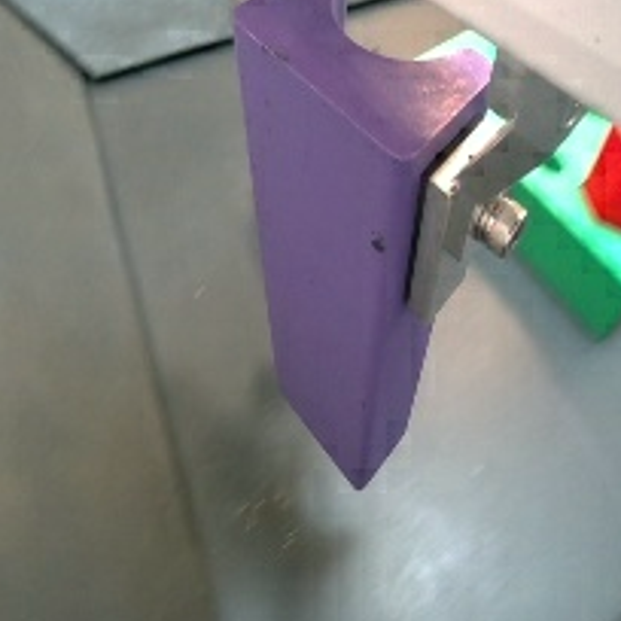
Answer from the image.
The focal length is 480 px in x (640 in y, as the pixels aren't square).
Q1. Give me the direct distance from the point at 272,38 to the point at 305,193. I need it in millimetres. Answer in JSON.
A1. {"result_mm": 31}

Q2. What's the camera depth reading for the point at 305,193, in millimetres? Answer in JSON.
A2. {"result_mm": 130}

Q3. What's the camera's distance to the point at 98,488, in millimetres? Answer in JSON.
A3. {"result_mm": 249}

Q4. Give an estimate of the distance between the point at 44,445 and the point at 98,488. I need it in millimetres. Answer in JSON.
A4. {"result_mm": 31}

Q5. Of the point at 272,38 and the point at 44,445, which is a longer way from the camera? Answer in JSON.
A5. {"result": "point at 44,445"}

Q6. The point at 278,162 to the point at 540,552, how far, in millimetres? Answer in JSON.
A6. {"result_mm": 247}

